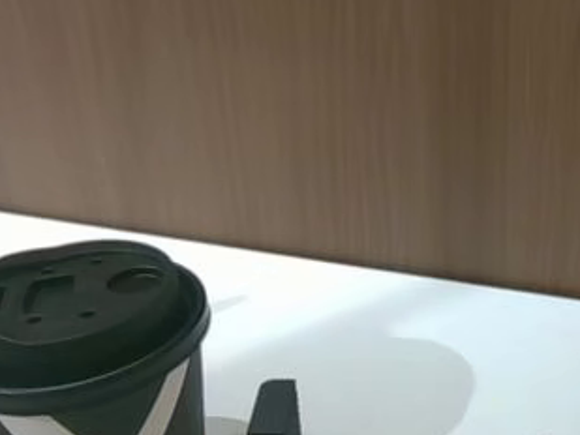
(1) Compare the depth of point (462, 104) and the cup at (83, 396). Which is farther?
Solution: Point (462, 104).
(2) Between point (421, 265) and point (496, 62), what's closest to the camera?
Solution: Point (496, 62).
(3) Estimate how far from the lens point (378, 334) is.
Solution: Around 41.2 centimetres.
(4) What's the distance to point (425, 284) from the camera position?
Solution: Around 45.8 centimetres.
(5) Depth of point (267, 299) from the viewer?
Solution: Around 46.2 centimetres.
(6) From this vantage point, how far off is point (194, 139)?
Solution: Around 50.5 centimetres.
